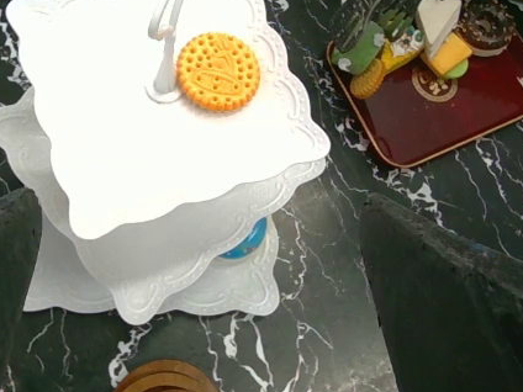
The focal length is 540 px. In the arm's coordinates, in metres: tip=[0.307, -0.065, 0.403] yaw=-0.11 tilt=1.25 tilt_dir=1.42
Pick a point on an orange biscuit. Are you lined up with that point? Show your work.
Orange biscuit: pixel (217, 67)
Where the gripper would land, going straight down: (161, 283)
Offset right in the picture ~ 0.023 m
Offset up in the picture ~ 0.107 m
Picture right, in the arm's axes = (cos(yaw), sin(yaw)) = (cos(-0.11), sin(-0.11)) = (0.994, -0.110)
Picture up, in the arm's axes = (-sin(yaw), cos(yaw)) = (0.110, 0.994)
Move = offset right * picture right + offset up * picture up = 0.023 * (0.994, -0.110) + 0.107 * (0.110, 0.994) = (0.035, 0.104) m
New position = tip + move = (0.307, -0.065) + (0.035, 0.104) = (0.342, 0.039) m
Distance to move = sqrt(0.035**2 + 0.104**2) = 0.110 m
Lined up (within 0.02 m)? 0.110 >= 0.02, so no
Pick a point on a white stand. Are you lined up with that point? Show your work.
White stand: pixel (156, 175)
Where the gripper would land, going straight down: (161, 283)
Offset right in the picture ~ -0.009 m
Offset up in the picture ~ 0.044 m
Picture right, in the arm's axes = (cos(yaw), sin(yaw)) = (cos(-0.11), sin(-0.11)) = (0.994, -0.110)
Picture up, in the arm's axes = (-sin(yaw), cos(yaw)) = (0.110, 0.994)
Move = offset right * picture right + offset up * picture up = -0.009 * (0.994, -0.110) + 0.044 * (0.110, 0.994) = (-0.004, 0.045) m
New position = tip + move = (0.307, -0.065) + (-0.004, 0.045) = (0.303, -0.020) m
Distance to move = sqrt((-0.004)**2 + 0.045**2) = 0.045 m
Lined up (within 0.02 m)? 0.045 >= 0.02, so no
